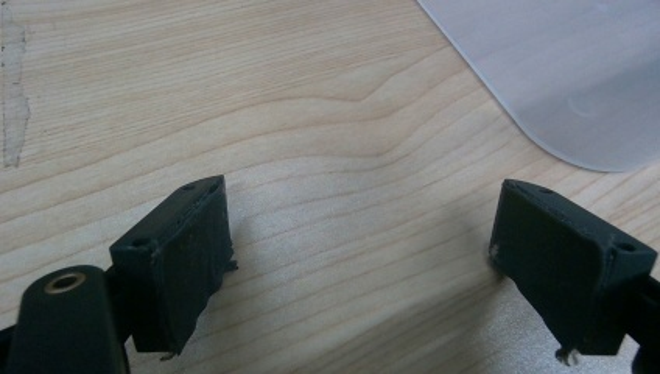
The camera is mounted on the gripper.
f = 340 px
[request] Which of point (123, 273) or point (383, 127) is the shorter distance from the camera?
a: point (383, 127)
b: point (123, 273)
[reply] b
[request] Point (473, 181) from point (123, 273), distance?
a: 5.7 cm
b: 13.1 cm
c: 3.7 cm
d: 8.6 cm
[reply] b
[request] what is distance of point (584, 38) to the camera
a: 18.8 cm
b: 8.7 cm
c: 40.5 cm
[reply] a
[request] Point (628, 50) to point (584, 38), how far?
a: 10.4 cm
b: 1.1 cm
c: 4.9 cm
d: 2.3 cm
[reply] d
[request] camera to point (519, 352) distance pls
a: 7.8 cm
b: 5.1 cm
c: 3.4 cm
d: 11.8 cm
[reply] d
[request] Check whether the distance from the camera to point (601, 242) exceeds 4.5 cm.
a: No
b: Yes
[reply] b
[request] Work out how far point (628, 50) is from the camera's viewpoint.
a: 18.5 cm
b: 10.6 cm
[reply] a
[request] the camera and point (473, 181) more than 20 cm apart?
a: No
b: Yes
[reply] a
